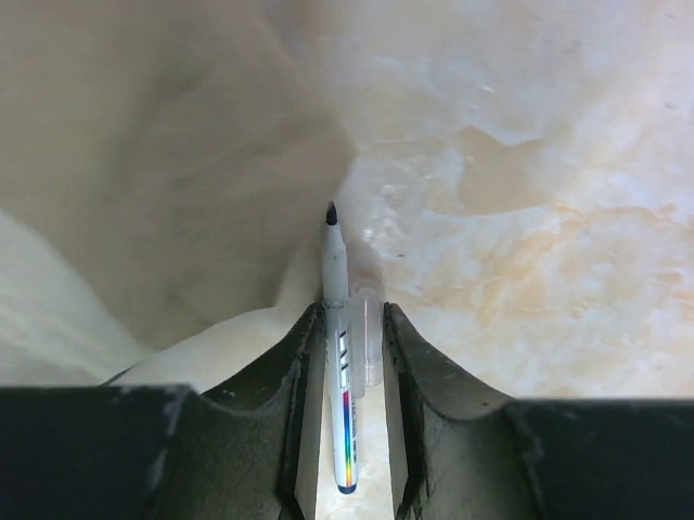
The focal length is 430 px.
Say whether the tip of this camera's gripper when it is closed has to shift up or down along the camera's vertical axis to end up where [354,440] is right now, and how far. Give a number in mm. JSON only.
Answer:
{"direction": "down", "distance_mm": 58}

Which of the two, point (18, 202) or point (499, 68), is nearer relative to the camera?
point (18, 202)

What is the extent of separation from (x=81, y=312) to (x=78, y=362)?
0.022 m

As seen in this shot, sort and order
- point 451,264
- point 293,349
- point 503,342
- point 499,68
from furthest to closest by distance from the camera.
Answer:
point 503,342, point 451,264, point 499,68, point 293,349

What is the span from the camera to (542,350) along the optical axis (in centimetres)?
18.6

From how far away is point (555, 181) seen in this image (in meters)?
0.148

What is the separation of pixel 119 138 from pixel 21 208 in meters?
0.027

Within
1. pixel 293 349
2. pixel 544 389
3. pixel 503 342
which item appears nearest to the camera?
pixel 293 349

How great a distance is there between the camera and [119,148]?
0.076m

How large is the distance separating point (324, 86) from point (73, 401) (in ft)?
0.341

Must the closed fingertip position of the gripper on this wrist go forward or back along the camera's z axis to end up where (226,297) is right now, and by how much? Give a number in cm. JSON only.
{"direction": "back", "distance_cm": 5.3}

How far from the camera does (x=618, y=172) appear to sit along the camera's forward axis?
5.98 inches

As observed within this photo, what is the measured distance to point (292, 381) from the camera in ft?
0.273

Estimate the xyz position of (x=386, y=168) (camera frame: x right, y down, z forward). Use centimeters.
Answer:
(1.1, -2.9, 13.2)

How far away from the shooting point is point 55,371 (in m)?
0.111

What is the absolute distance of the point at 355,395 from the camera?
0.172 m

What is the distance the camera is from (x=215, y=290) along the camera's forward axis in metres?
0.094

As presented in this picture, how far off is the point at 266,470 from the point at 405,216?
0.099 m

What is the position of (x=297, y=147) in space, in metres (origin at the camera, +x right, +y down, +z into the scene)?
(-0.011, -0.023, 0.085)

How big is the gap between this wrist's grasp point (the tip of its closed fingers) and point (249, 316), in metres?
0.036

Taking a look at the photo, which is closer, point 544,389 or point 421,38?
point 421,38

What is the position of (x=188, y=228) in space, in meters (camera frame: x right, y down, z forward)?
(-0.033, -0.006, 0.084)

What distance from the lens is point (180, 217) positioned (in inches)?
3.26

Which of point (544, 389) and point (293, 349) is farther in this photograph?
point (544, 389)

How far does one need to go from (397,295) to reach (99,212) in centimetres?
10.1

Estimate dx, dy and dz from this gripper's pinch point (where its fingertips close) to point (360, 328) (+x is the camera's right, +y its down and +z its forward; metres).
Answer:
(0.002, 0.006, 0.008)
